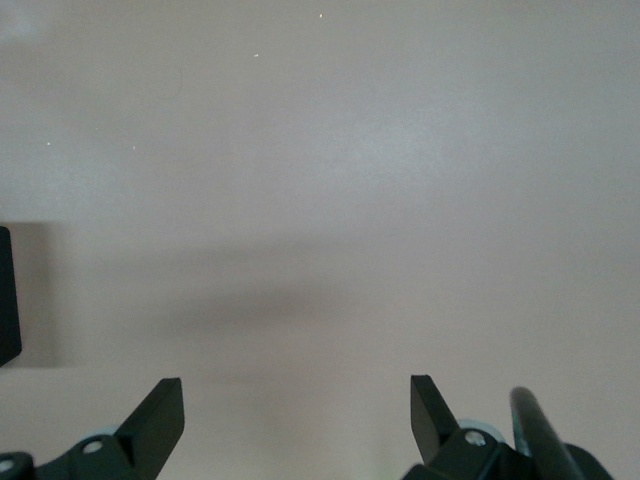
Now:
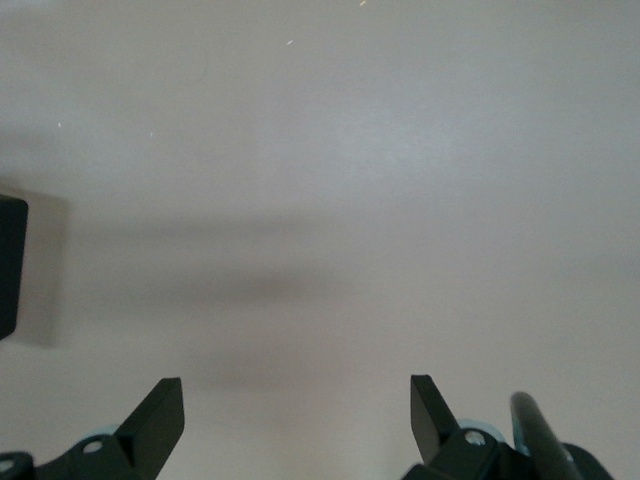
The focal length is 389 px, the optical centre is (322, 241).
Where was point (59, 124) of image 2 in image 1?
[49, 144]
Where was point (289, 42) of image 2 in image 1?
[255, 56]
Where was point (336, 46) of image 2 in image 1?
[298, 57]
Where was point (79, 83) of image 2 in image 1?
[66, 105]
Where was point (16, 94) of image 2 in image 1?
[9, 119]
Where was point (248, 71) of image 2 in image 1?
[219, 84]
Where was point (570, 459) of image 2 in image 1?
on the gripper
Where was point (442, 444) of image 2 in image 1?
on the gripper
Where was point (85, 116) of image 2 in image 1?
[73, 135]
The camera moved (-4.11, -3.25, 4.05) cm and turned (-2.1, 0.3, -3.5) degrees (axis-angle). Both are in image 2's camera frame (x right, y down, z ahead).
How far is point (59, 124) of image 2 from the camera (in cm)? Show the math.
Same point in image 1: (49, 144)
Lens distortion: small
Without the rotation = (49, 144) rotated by (2.1, -0.3, 3.5) degrees = (50, 111)
Parallax in y = 111 − 124 = -13 px
Pixels from centre = 111 − 241 = -130 px
Depth = (focal length × move down − pixels from centre × move ahead) / parallax = (389 × (-3.25) − (-130) × 4.05) / (-13) = (-1264.25 − (-526.5)) / (-13) = -737.75 / (-13) = 56.8 cm
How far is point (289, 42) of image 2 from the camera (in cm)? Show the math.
Same point in image 1: (255, 56)
Lens distortion: small
Without the rotation = (255, 56) rotated by (2.1, -0.3, 3.5) degrees = (264, 34)
Parallax in x = 264 − 289 = -25 px
Pixels from centre = 264 − 322 = -58 px
Depth = (focal length × move right − pixels from centre × move ahead) / parallax = (389 × (-4.11) − (-58) × 4.05) / (-25) = (-1598.79 − (-234.9)) / (-25) = -1363.89 / (-25) = 54.6 cm
